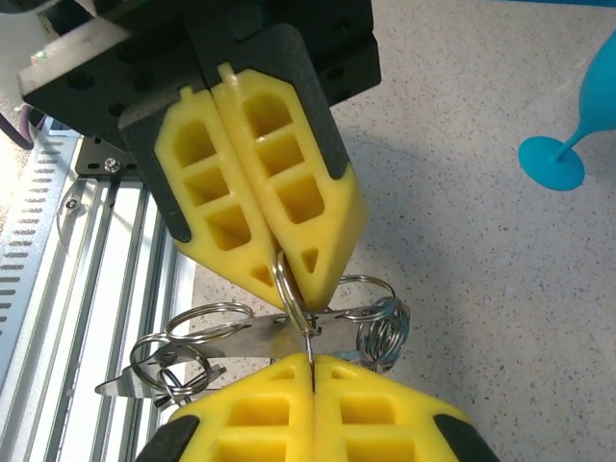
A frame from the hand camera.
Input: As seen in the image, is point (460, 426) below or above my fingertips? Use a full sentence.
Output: Point (460, 426) appears below the fingertips in the image.
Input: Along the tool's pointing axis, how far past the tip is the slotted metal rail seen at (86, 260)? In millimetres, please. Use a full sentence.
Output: Projected onto the approach axis, the distance from the fingertips to the slotted metal rail seen at (86, 260) comes to 206 mm.
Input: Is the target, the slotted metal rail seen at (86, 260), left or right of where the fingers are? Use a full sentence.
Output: From the hand's current position, the slotted metal rail seen at (86, 260) is to the left.
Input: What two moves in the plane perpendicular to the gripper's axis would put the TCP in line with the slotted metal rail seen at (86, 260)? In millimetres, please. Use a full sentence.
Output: To line the gripper up with the slotted metal rail seen at (86, 260) in its own frame, it should move 192 mm to the left and 87 mm down.
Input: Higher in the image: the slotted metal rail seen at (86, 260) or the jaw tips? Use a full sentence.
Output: In the image, the slotted metal rail seen at (86, 260) appears higher than the jaw tips.
